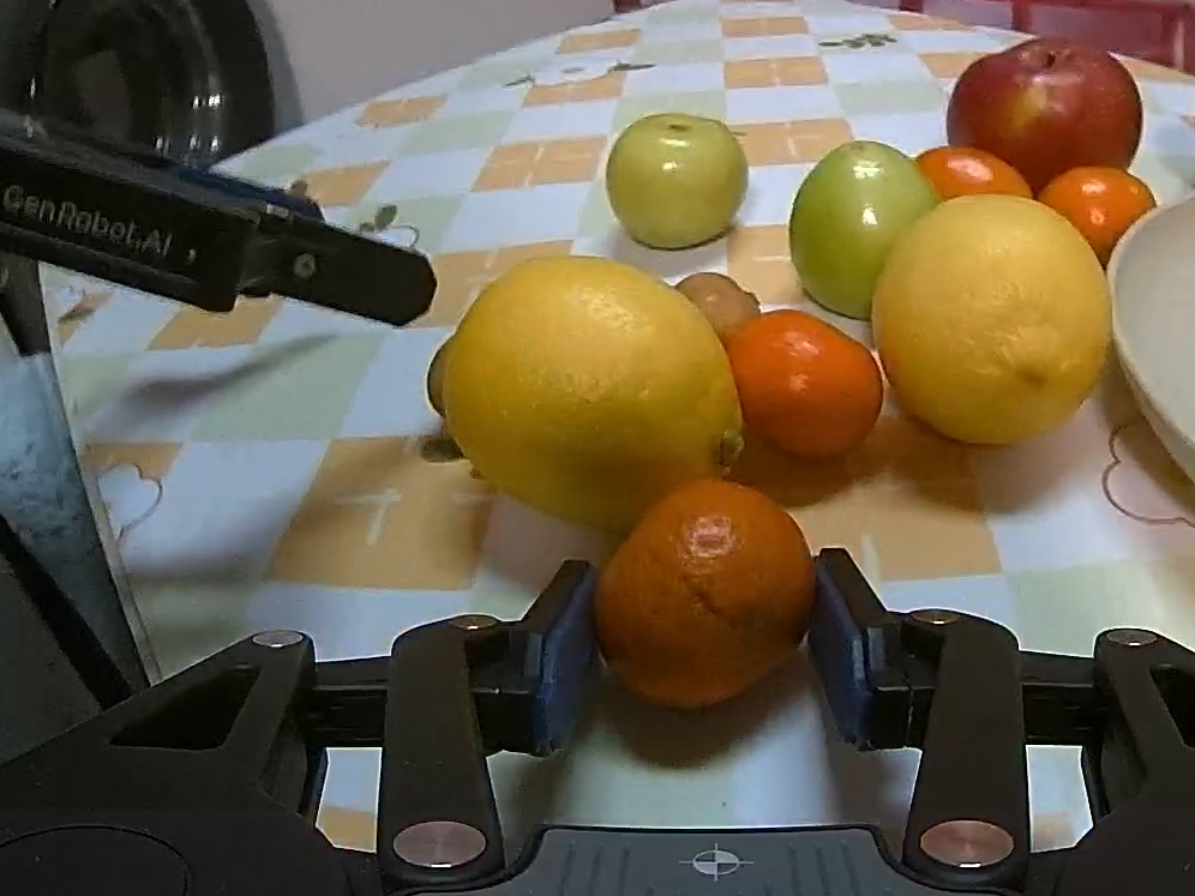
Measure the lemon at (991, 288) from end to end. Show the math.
Real span ~ 5.4 cm
Edge pixels: (991, 196), (991, 443)
Apparent span = 443 - 196 = 247 px
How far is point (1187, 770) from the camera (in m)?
0.061
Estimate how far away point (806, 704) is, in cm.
15.2
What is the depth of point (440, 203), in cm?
36.4
